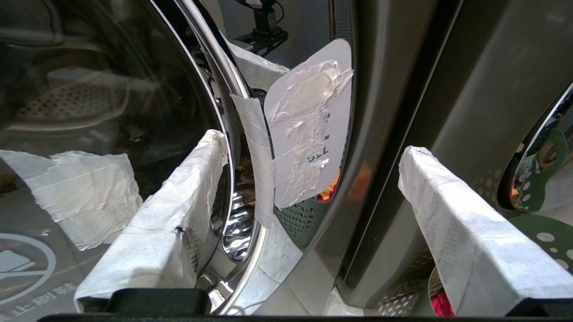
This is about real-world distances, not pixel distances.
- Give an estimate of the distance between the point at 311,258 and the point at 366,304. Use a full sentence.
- The distance separating the point at 311,258 and the point at 366,304 is roughly 30.0 cm.
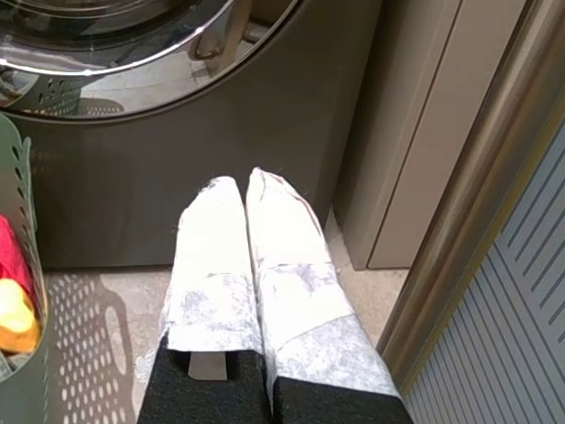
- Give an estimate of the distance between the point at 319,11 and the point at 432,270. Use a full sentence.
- The distance separating the point at 319,11 and the point at 432,270 is roughly 32.7 cm.
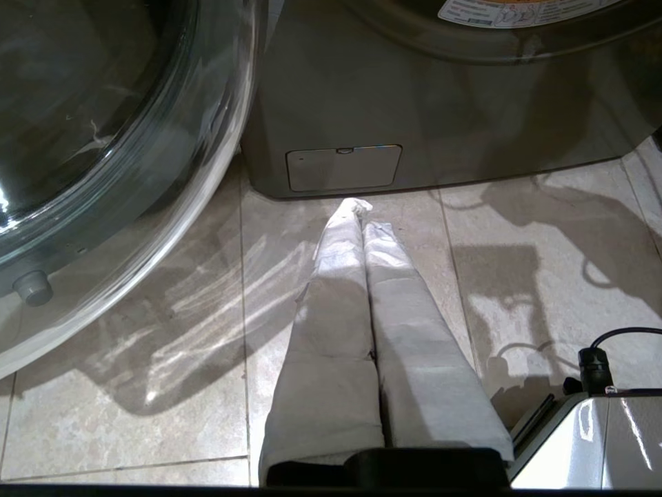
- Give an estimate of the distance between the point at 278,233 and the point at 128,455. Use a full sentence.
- The distance separating the point at 278,233 and the point at 128,455 is roughly 37.3 cm.
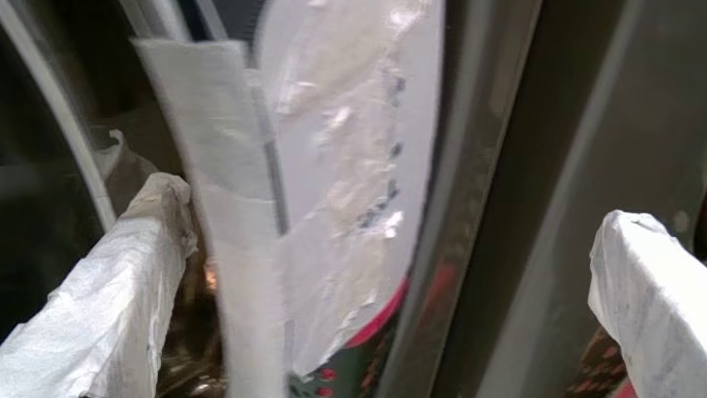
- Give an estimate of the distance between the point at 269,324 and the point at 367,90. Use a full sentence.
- The distance separating the point at 269,324 and the point at 367,90 is roughly 4.7 cm.
